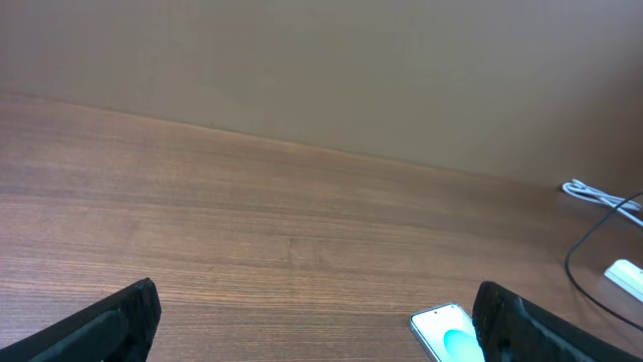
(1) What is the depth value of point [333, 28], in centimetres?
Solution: 53.4 centimetres
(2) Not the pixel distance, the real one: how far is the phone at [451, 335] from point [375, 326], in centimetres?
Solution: 7.7 centimetres
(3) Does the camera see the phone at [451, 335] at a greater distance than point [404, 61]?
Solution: no
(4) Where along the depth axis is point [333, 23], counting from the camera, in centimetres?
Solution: 53.0 centimetres
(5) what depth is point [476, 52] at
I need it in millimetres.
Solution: 596 millimetres
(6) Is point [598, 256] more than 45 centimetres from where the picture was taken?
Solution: yes
